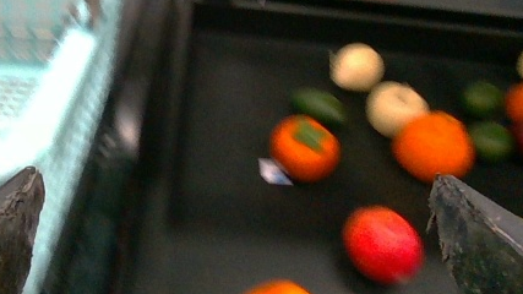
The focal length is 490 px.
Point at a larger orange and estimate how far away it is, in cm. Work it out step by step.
Location: (432, 146)
Endpoints: (410, 174), (462, 122)
Size in pixels = sqrt((462 - 410)**2 + (174 - 122)**2) = 74 px
Real size ~ 11.0 cm
Depth = focal length * real size / size in pixels = 490 * 11.0 / 74 = 72.8 cm
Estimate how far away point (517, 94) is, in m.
0.84
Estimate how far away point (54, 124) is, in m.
0.22
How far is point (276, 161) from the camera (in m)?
0.69
